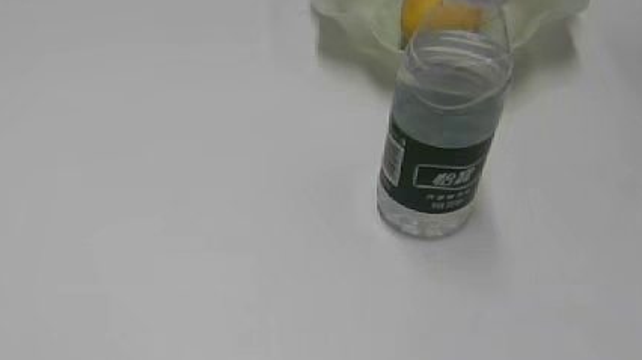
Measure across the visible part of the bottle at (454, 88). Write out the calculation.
True span ≈ 5.4 cm
Edges: (399, 73), (502, 101)
Span in pixels = √((502 − 399)² + (101 − 73)²) = 107 px
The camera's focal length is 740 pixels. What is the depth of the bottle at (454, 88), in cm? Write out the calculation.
Depth = focal length × true span ÷ span in pixels = 740 × 5.4 ÷ 107 = 37.3 cm
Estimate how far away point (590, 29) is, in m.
0.591
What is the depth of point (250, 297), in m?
0.422
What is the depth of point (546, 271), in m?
0.430
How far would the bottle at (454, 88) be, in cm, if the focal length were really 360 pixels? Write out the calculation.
Depth = focal length × true span ÷ span in pixels = 360 × 5.4 ÷ 107 = 18.2 cm
